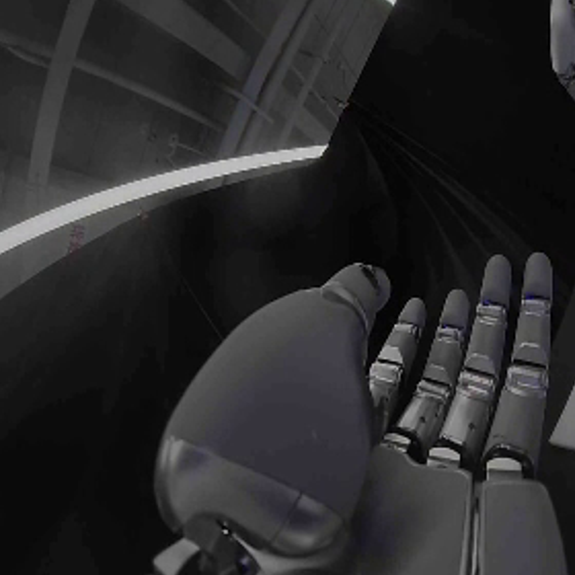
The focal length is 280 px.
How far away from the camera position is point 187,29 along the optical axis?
1685mm

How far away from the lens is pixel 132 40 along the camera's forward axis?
1471 mm

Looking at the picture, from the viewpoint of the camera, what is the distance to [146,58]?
5.360 ft

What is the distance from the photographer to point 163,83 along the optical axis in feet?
6.08
